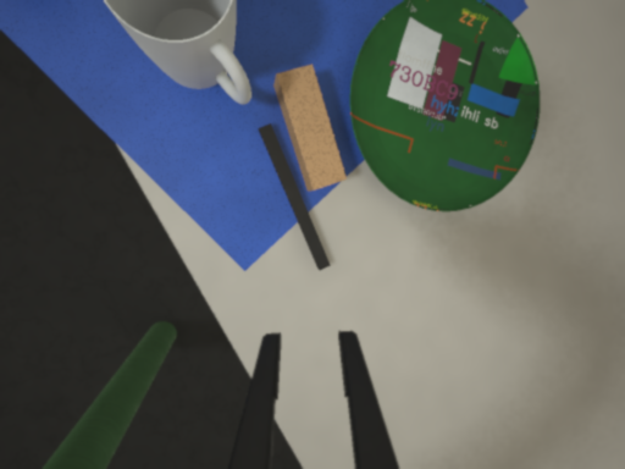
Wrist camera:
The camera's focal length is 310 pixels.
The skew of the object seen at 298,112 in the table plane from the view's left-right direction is 72 degrees.
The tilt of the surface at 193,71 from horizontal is 86 degrees.
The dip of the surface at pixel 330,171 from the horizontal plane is 0 degrees.
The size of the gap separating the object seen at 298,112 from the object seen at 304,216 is 0.9 cm.
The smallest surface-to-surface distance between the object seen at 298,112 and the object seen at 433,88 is 2.3 cm.
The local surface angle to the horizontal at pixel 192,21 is 0 degrees.
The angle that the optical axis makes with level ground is 77 degrees.
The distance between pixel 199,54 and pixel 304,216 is 15.5 cm.
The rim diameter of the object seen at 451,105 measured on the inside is 20.7 cm.
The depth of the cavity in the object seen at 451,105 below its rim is 1.4 cm.
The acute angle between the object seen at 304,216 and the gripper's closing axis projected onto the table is 68 degrees.
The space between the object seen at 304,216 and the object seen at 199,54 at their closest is 2.9 cm.
